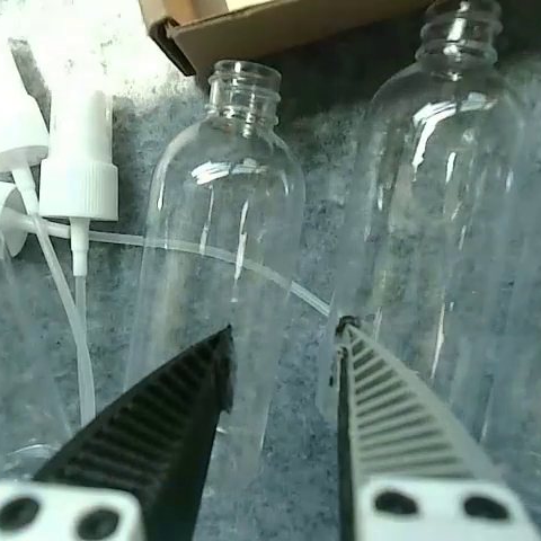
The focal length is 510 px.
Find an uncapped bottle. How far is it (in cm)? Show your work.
Pixel: (219, 225)
Opposite edges: (141, 263), (298, 284)
Size in pixels = sqrt((298 - 141)^2 + (284 - 263)^2) = 158 px
Actual size: about 5.1 cm
Depth = focal length * actual size / size in pixels = 510 * 5.1 / 158 = 16.5 cm
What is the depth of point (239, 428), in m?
0.170
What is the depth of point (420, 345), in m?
0.160
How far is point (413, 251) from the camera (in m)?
0.157
